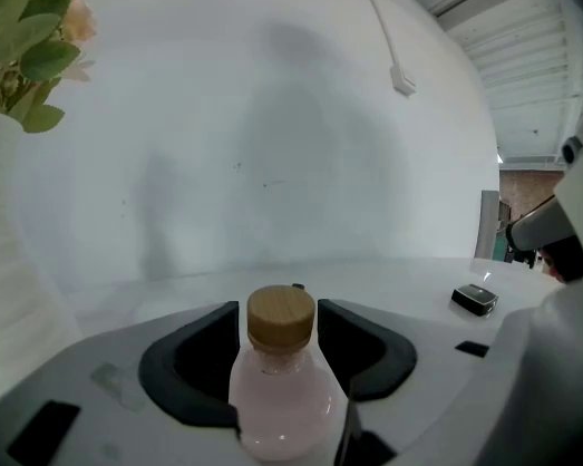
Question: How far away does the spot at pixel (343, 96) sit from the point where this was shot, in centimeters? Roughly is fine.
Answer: 35 cm

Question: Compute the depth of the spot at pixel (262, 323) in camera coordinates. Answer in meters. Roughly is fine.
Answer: 0.07 m

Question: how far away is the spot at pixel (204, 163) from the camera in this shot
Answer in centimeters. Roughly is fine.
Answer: 28 cm

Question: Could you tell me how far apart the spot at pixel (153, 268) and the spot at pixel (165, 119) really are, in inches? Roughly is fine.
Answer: 12 in

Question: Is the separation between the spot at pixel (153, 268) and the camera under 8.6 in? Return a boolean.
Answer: False

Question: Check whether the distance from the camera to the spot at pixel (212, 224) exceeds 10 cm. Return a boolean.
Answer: True

